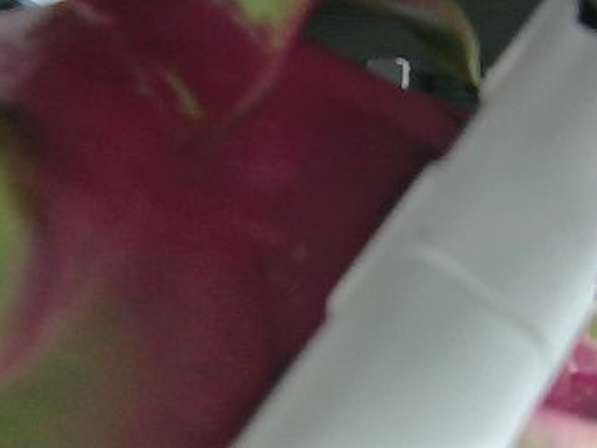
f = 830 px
**depth from camera for the spot at (174, 169)
Use cm. Round it.**
8

**How far does the fruit near (122, 291) lie from the point of view of this shot (cm)? Round it.**
8

**What's the distance between the spot at (458, 439) and the spot at (346, 187) (cm)? Round it.**
3

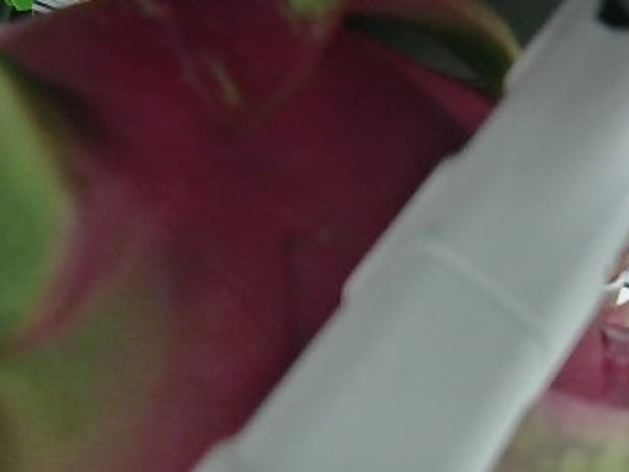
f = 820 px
**depth from camera for the fruit near (150, 307)
Use cm. Round it.**
8

**How far does the spot at (496, 181) lie from the point of view of this shot (cm)? Round it.**
7

**What's the distance between the spot at (496, 181) and the fruit near (150, 307) (cm)? Round it.**
3

